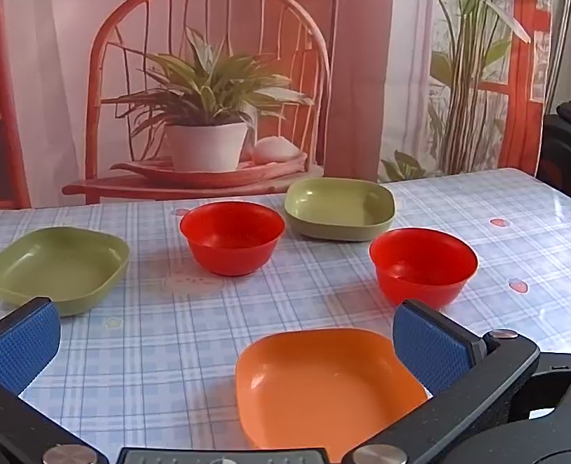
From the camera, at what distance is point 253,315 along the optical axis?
0.534 meters

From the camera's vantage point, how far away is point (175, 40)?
794mm

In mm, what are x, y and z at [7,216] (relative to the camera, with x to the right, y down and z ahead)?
(-403, -16, 690)

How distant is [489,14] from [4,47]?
891 millimetres

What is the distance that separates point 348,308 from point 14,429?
49.8 cm

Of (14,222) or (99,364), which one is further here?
(14,222)

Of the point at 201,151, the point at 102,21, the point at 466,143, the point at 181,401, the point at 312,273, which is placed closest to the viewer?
the point at 181,401

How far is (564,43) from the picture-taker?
4.289 feet

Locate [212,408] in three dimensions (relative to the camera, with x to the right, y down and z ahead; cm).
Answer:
(-5.7, 14.7, 41.6)

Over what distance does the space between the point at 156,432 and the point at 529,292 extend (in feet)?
1.431

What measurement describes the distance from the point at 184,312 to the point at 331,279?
172mm

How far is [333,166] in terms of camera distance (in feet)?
3.265

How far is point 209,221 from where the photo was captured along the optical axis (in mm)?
626

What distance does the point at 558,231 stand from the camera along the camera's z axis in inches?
27.50

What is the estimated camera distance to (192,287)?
0.570m

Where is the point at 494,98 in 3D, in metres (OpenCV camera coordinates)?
(0.436, -0.262, 0.999)

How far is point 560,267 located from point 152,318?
0.504 m

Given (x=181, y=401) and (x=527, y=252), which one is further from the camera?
(x=527, y=252)

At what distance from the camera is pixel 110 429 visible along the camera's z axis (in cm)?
38.3

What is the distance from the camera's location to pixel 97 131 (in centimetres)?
83.5

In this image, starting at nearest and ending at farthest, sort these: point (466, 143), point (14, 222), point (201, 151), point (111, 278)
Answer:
point (111, 278), point (14, 222), point (201, 151), point (466, 143)

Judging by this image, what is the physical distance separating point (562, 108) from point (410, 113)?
44.2cm

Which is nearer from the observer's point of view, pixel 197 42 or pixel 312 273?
pixel 312 273
